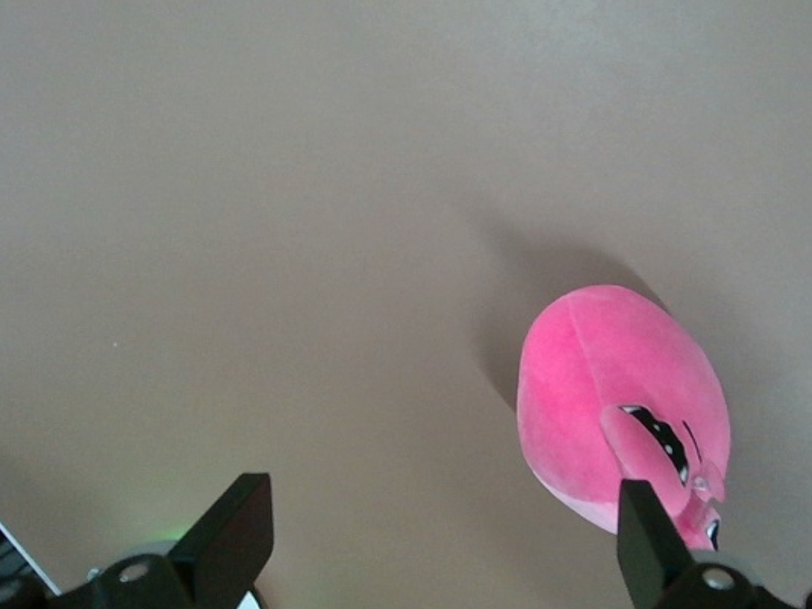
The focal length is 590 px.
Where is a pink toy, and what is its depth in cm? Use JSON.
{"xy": [621, 400], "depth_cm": 34.9}
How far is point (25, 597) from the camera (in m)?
0.099
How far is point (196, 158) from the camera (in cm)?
51.4
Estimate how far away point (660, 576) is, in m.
0.114
